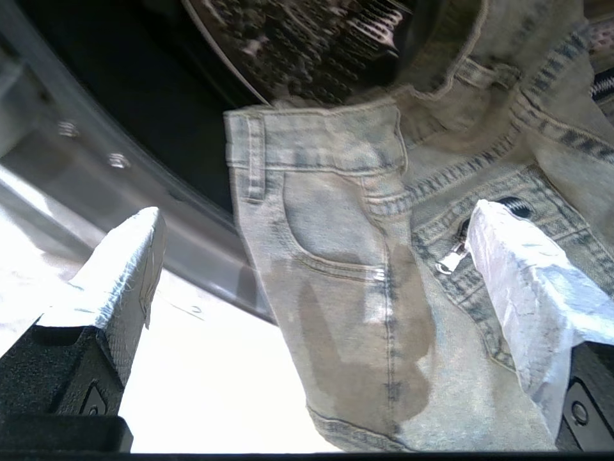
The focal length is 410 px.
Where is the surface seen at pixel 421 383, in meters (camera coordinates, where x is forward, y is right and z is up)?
(0.259, 0.071, -0.094)

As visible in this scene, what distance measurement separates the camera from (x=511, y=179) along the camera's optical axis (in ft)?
0.90

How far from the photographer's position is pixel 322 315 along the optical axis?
0.915 ft

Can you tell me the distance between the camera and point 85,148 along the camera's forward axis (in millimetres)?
275

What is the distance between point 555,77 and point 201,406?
585 millimetres

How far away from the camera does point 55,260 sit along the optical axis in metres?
0.70

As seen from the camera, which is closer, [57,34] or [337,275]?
[57,34]

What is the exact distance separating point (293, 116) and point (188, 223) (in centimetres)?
11.5

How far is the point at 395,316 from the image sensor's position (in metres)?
0.27

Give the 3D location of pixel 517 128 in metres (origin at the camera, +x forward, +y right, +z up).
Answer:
(0.259, 0.128, 0.062)

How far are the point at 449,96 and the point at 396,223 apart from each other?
0.09 meters

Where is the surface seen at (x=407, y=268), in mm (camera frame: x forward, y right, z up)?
(274, 65, -25)

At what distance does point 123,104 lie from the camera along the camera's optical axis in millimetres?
233

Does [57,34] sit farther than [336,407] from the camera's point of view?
No

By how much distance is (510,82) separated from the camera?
0.26 meters

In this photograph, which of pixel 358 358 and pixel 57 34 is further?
pixel 358 358

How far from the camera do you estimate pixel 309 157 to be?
0.29m

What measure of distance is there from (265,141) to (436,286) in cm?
15.1

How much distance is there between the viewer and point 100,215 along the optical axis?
303 millimetres

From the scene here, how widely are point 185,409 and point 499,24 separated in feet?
1.98

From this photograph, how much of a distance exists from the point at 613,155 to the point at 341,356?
197 millimetres
